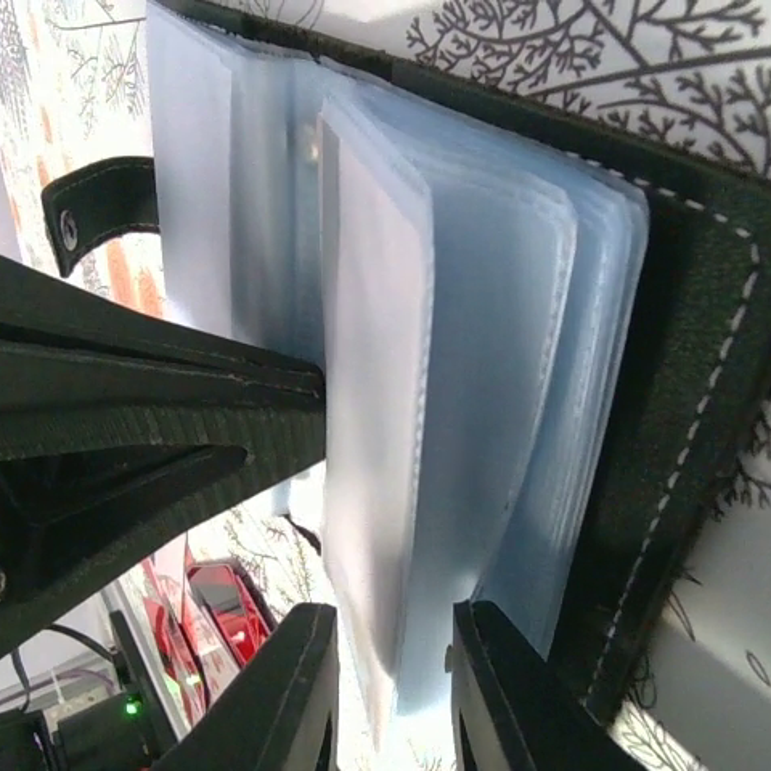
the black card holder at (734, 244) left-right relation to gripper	Right.
